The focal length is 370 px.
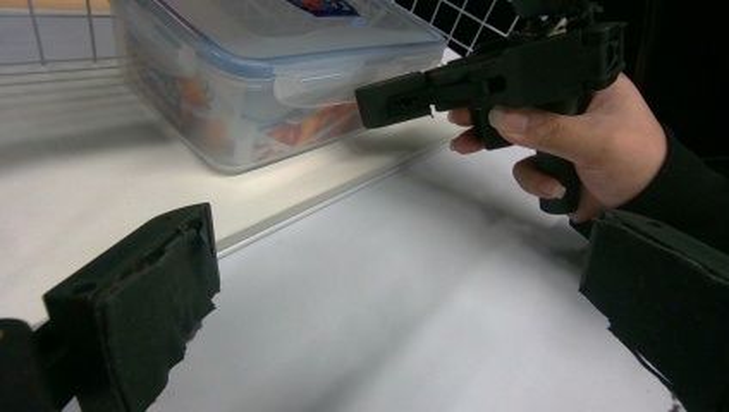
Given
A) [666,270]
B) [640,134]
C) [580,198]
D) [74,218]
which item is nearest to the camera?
[666,270]

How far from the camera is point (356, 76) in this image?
213 mm

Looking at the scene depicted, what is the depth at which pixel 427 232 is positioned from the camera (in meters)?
0.244

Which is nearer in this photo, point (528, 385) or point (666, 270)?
point (666, 270)

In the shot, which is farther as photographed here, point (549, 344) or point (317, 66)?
point (549, 344)

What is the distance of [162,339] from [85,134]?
170 millimetres

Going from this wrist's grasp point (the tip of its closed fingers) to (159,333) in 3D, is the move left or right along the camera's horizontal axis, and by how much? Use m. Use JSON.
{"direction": "left", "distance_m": 0.046}

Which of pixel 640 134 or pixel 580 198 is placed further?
pixel 580 198

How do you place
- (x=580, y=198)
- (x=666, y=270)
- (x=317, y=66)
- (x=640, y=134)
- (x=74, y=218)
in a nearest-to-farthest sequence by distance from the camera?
1. (x=666, y=270)
2. (x=74, y=218)
3. (x=317, y=66)
4. (x=640, y=134)
5. (x=580, y=198)

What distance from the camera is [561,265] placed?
0.269 meters

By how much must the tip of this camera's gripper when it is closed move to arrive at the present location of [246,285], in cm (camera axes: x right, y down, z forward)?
(-6.5, 3.0, 6.1)

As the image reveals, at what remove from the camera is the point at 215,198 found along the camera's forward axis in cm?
18.8

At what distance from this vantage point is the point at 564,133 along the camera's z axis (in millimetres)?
206

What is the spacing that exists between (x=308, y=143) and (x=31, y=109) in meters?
0.141

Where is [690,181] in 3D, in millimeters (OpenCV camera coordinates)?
(190, -15, 216)

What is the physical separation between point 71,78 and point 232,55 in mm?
125

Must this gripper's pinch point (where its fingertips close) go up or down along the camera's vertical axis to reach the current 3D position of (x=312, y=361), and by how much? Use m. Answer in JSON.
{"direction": "down", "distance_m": 0.059}

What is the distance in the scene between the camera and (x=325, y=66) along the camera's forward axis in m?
0.188

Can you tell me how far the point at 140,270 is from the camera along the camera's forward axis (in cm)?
6.1

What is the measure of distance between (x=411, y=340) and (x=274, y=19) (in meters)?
0.177

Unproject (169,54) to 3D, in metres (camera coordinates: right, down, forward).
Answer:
(-0.091, -0.071, 0.172)

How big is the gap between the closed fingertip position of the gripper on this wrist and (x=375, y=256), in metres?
0.103

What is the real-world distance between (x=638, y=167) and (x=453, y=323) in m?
0.140

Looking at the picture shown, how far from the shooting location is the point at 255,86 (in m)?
0.166

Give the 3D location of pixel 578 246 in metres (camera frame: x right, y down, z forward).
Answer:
(0.170, 0.032, 0.295)

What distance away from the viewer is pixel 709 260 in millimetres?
64

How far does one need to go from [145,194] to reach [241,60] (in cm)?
7.7
